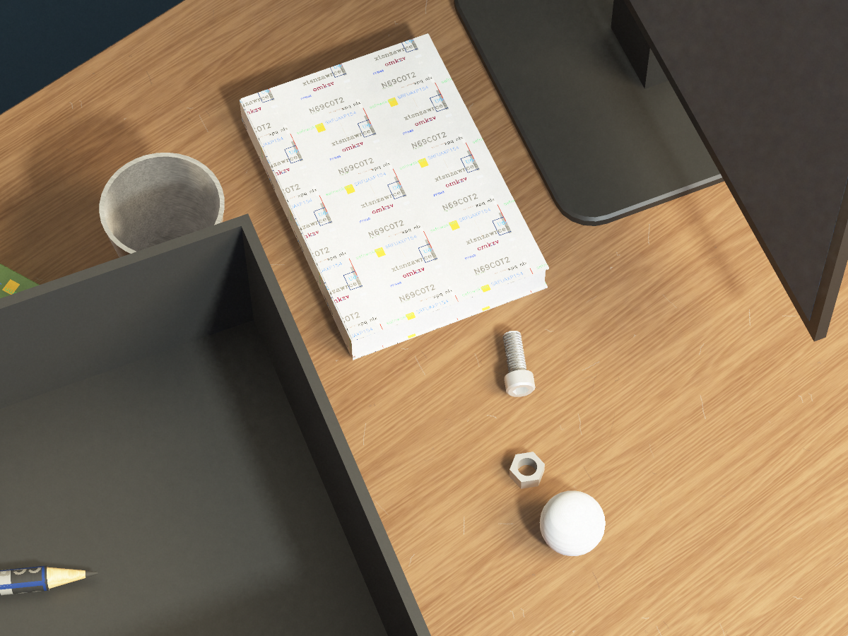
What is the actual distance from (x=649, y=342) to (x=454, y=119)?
0.200 m

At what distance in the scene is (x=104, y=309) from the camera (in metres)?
1.532

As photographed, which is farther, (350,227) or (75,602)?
(350,227)

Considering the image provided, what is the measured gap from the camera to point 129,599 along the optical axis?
1.521m

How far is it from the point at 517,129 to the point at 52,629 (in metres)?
0.459

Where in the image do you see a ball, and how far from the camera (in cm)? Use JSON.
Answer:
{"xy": [572, 523], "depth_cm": 150.6}

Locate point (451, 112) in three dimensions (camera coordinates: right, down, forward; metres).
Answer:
(0.019, -0.137, 1.665)

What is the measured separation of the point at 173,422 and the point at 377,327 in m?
0.142

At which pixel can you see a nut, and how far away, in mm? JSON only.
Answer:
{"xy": [526, 479], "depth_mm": 1551}

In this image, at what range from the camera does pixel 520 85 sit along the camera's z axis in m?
1.694

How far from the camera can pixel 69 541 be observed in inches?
60.63

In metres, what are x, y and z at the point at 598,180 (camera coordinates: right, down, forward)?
(0.115, -0.091, 1.657)

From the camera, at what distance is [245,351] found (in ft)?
5.262

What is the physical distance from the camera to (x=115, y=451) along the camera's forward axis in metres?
1.570

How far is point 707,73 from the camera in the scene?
152.7 centimetres

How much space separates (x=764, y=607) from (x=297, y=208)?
0.395 metres

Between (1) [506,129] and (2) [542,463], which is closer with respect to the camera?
(2) [542,463]

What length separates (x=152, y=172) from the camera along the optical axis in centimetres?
159.3
